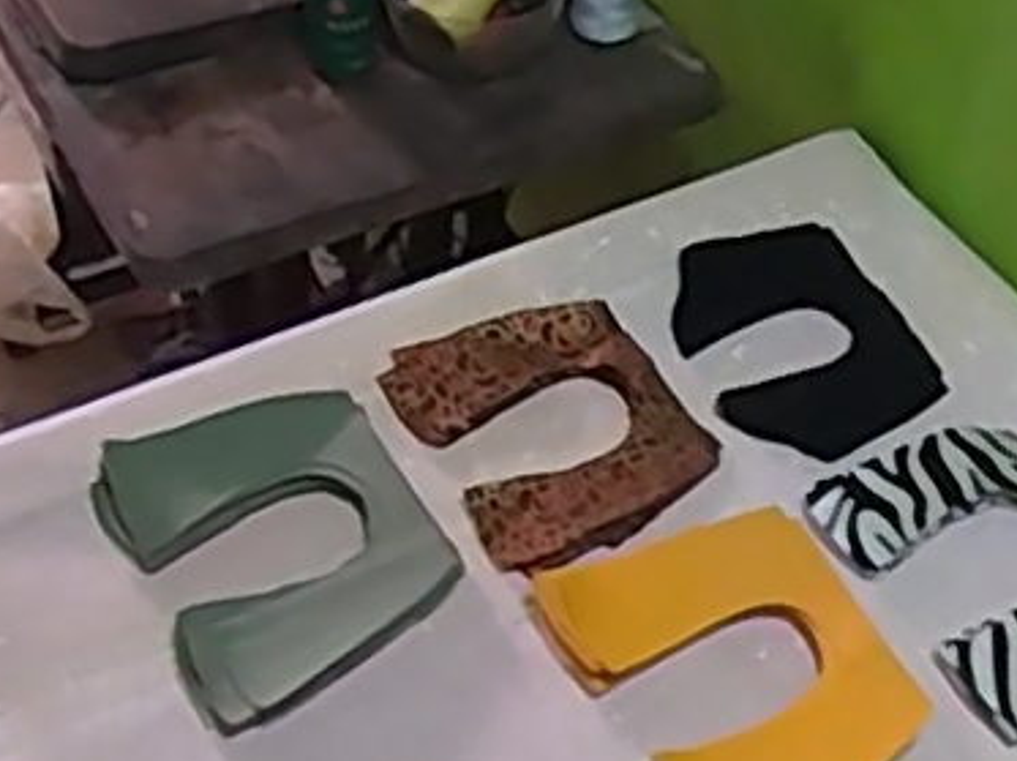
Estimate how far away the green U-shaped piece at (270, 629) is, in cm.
73.1
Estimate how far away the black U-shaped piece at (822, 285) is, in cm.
86.7
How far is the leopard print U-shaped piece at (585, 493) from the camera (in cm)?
80.3
